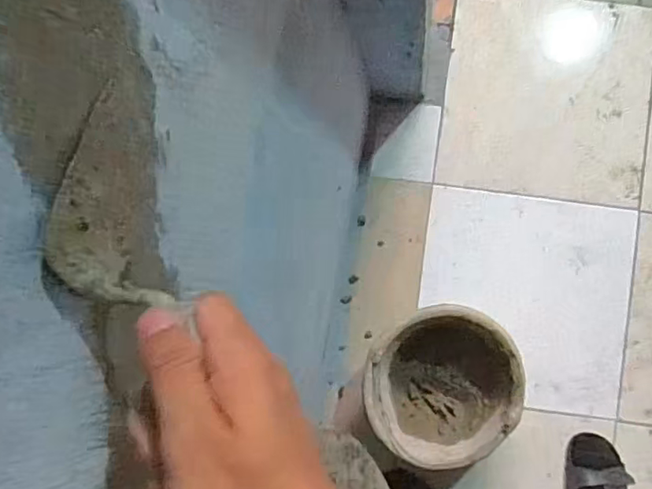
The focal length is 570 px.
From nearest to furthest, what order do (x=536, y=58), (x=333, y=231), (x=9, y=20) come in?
(x=9, y=20) → (x=333, y=231) → (x=536, y=58)

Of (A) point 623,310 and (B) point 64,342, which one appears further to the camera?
(A) point 623,310

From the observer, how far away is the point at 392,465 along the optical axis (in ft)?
3.448

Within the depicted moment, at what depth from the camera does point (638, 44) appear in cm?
104.7

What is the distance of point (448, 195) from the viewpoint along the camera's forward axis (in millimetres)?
1098

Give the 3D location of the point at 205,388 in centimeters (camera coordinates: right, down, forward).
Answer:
(-4.8, 5.9, 24.7)

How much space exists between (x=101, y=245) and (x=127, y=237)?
0.089 feet

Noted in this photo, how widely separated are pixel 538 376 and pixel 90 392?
922 millimetres

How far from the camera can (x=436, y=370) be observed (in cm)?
105.9

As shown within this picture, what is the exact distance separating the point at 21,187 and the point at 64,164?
0.073 ft

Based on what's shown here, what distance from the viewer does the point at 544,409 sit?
1052 millimetres

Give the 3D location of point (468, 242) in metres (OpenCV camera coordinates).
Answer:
(0.284, -0.003, 1.103)

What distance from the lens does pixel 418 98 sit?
1096mm

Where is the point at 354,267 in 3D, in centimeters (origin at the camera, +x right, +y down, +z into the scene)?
(6.1, 4.4, 111.7)

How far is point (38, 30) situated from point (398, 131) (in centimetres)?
90.0

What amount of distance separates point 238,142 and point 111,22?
197 mm

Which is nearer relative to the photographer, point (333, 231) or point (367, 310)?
point (333, 231)

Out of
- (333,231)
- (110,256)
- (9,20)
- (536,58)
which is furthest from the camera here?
(536,58)

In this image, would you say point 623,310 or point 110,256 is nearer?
point 110,256

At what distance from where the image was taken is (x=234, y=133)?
47.3 cm

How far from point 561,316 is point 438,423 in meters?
0.315

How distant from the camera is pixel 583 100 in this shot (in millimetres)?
1053

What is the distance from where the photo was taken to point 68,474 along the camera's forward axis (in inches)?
13.05
